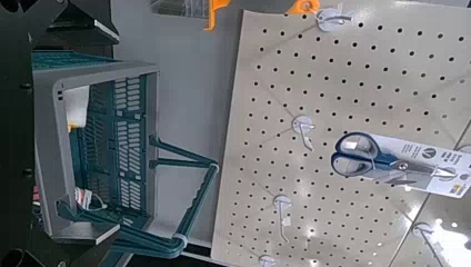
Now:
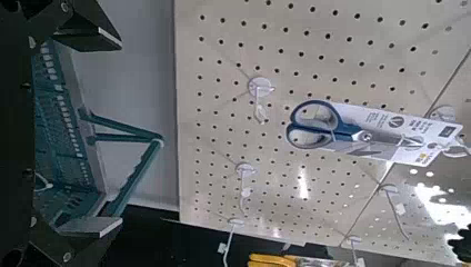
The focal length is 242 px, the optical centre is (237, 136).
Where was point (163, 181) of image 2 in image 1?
[198, 214]
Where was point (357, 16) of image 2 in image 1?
[385, 69]
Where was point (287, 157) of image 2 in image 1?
[322, 190]
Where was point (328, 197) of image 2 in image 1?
[361, 234]
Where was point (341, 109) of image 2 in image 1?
[380, 140]
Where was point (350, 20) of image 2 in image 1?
[380, 72]
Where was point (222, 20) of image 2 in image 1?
[275, 69]
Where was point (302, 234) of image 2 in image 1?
out of view
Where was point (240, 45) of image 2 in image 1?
[288, 89]
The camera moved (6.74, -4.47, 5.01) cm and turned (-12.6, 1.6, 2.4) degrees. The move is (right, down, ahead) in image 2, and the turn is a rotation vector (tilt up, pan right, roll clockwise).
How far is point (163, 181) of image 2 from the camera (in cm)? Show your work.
Same point in image 1: (198, 214)
Lens distortion: small
Corrected for the turn = (198, 214) rotated by (12.6, -1.6, -2.4) degrees = (195, 160)
Disparity in x = 195 - 163 = 32 px
Pixels from centre = 195 - 237 = -42 px
Depth = (focal length * move right - pixels from centre * move ahead) / disparity = (242 * 6.74 - (-42) * 5.01) / 32 = (1631.08 - (-210.42)) / 32 = 1841.5 / 32 = 57.5 cm
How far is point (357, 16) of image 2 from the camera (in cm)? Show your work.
Same point in image 1: (385, 69)
Lens distortion: small
Corrected for the turn = (385, 69) rotated by (12.6, -1.6, -2.4) degrees = (385, 2)
Disparity in x = 385 - 357 = 28 px
Pixels from centre = 385 - 237 = 148 px
Depth = (focal length * move right - pixels from centre * move ahead) / disparity = (242 * 6.74 - 148 * 5.01) / 28 = (1631.08 - 741.48) / 28 = 889.6 / 28 = 31.8 cm
